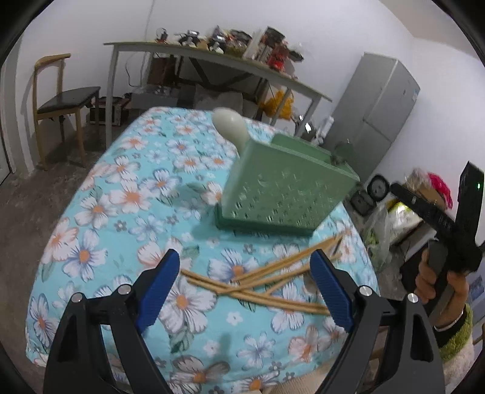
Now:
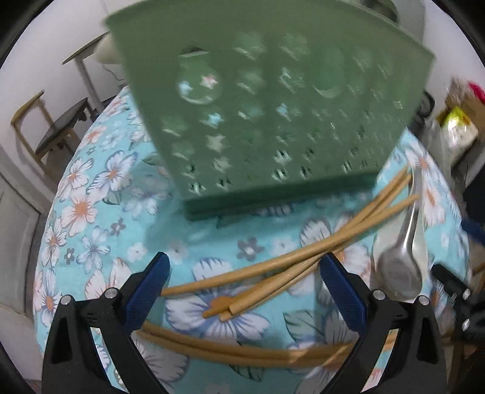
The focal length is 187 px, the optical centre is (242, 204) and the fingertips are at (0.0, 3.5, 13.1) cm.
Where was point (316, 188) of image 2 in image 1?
[281, 230]
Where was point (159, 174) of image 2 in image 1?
[200, 198]
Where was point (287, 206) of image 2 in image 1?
[266, 234]
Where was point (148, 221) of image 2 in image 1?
[195, 223]
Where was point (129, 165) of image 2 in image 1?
[175, 183]
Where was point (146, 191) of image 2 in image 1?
[192, 205]
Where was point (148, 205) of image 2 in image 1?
[195, 214]
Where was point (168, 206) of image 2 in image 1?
[207, 218]
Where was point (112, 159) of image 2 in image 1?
[159, 173]
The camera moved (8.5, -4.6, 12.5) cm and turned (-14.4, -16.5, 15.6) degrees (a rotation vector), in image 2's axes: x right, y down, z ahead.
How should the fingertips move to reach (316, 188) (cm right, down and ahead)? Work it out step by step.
Same point in image 1: (281, 230)
Lens distortion: too large to triangulate
Depth ≈ 13.6 cm
Right of the camera ≈ 5.7 cm
Down from the camera ≈ -1.2 cm
From the fingertips = (right, down, depth) − fingertips = (5.7, -1.2, 13.6) − (0.0, 3.5, 13.1) = (5.7, -4.7, 0.5) cm
Would closing now pinch that exact spot? no
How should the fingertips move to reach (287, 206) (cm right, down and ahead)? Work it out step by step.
Same point in image 1: (266, 234)
Lens distortion: small
Without the rotation = (266, 234) rotated by (14.4, 16.5, -15.6) degrees = (325, 171)
Shift in x = 325 − 287 = 38 px
Pixels from centre = 325 − 242 = 83 px
Depth = (focal length × move right − pixels from centre × move ahead) ÷ shift = (187 × 8.5 − 83 × 12.5) ÷ 38 = (1589.5 − 1037.5) ÷ 38 = 552 ÷ 38 = 14.5 cm
Right of the camera = (x − centre x) × depth ÷ focal length = (287 − 242) × 14.5 ÷ 187 = 3.5 cm
Down from the camera = (y − centre y) × depth ÷ focal length = (206 − 204) × 14.5 ÷ 187 = 0.2 cm
From the fingertips = (right, down, depth) − fingertips = (3.5, 0.2, 14.5) − (0.0, 3.5, 13.1) = (3.5, -3.3, 1.4) cm
Would closing now pinch that exact spot? no
